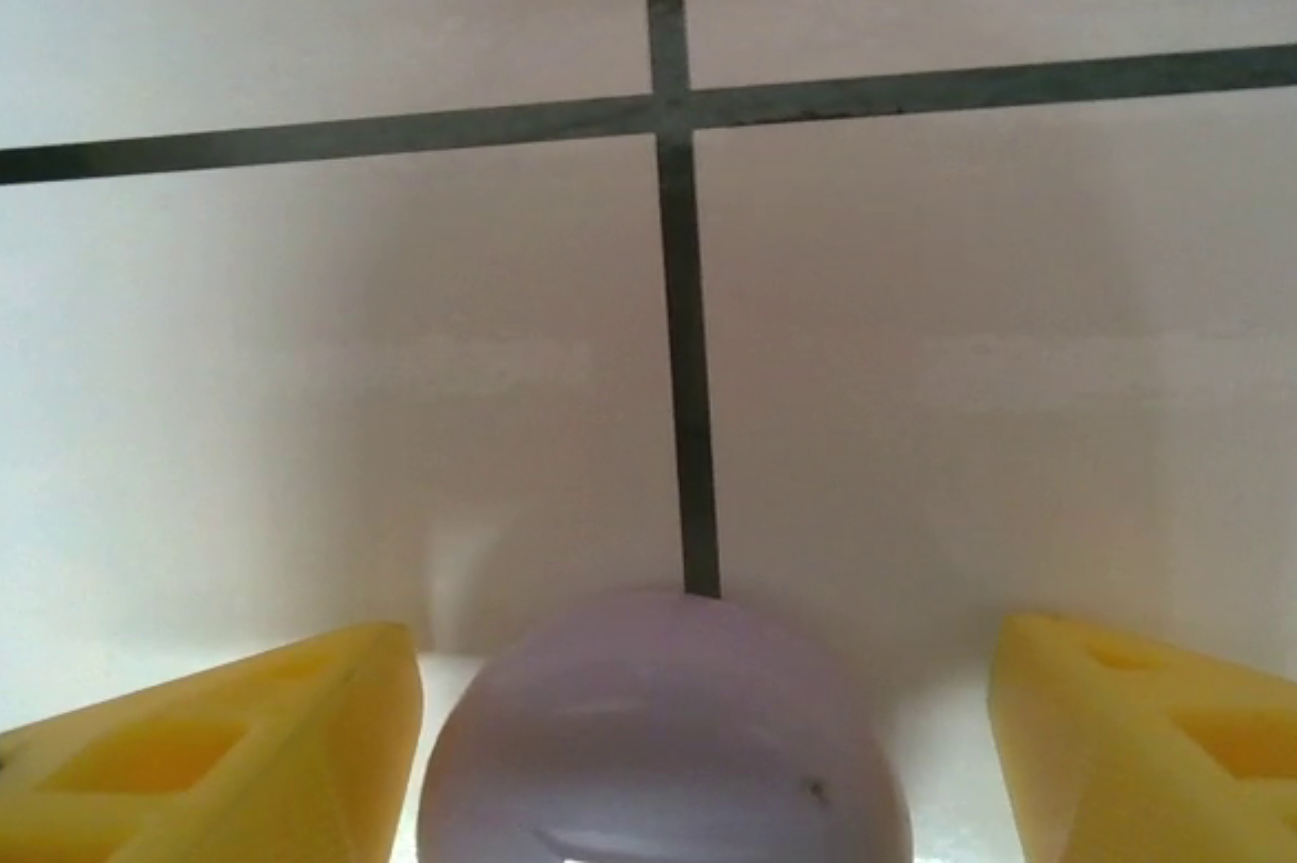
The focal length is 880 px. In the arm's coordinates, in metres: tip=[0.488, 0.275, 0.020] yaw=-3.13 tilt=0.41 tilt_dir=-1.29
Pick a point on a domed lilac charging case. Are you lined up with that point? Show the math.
Domed lilac charging case: pixel (662, 742)
Spot straight below the gripper: (702, 663)
Gap right in the picture ~ -0.002 m
Gap up in the picture ~ -0.002 m
Picture right, in the arm's axes = (cos(yaw), sin(yaw)) = (cos(-3.13), sin(-3.13)) = (-1.000, -0.012)
Picture up, in the arm's axes = (-sin(yaw), cos(yaw)) = (0.012, -1.000)
Move = gap right * picture right + gap up * picture up = -0.002 * (-1.000, -0.012) + (-0.002) * (0.012, -1.000) = (0.002, 0.002) m
New position = tip + move = (0.488, 0.275) + (0.002, 0.002) = (0.490, 0.277) m
Distance to move = sqrt(0.002**2 + 0.002**2) = 0.003 m
Lined up (within 0.02 m)? 0.003 < 0.02, so yes
